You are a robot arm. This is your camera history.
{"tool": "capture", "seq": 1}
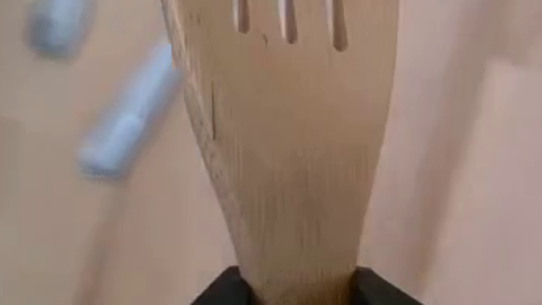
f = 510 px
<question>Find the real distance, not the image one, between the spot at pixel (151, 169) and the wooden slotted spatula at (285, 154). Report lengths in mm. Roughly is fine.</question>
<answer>134</answer>
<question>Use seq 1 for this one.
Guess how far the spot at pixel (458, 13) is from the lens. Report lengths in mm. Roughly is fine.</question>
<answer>223</answer>
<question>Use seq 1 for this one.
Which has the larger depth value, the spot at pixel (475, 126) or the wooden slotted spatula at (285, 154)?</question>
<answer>spot at pixel (475, 126)</answer>
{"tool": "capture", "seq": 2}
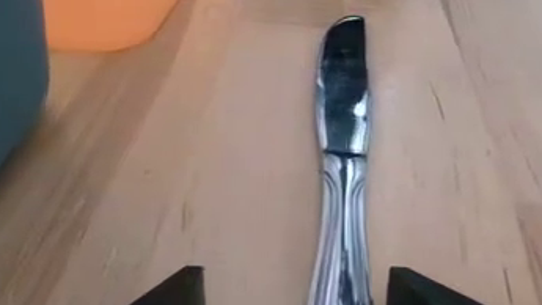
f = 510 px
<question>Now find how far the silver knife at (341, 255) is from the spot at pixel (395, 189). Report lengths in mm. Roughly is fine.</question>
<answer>31</answer>
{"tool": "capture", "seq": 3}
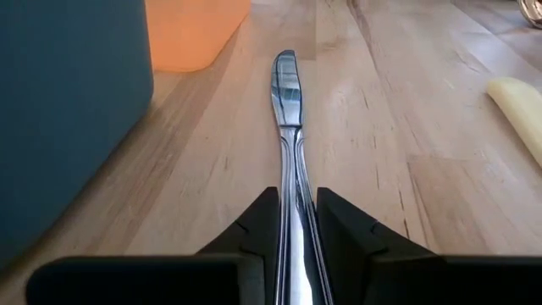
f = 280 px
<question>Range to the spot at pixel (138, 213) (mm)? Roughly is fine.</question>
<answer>116</answer>
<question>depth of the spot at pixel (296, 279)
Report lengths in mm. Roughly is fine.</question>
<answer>95</answer>
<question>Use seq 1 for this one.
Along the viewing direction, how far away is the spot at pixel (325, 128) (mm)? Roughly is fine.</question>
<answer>106</answer>
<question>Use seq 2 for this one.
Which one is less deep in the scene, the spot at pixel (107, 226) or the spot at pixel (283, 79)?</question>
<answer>spot at pixel (107, 226)</answer>
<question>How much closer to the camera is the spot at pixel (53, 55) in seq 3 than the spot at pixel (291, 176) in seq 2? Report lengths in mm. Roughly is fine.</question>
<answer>44</answer>
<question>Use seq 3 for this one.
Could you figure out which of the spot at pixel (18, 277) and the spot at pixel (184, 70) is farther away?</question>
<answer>spot at pixel (184, 70)</answer>
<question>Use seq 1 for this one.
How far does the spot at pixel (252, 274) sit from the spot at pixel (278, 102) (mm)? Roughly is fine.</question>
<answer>34</answer>
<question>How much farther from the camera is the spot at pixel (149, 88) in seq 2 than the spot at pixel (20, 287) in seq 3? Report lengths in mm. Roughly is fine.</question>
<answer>64</answer>
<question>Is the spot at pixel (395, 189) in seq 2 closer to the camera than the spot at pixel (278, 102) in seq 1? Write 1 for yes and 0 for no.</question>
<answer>0</answer>
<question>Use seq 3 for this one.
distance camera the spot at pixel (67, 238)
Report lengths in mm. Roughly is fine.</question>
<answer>110</answer>
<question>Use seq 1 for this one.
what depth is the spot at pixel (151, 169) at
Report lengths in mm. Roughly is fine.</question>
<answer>224</answer>
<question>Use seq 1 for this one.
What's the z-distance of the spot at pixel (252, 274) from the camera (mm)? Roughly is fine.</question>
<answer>99</answer>
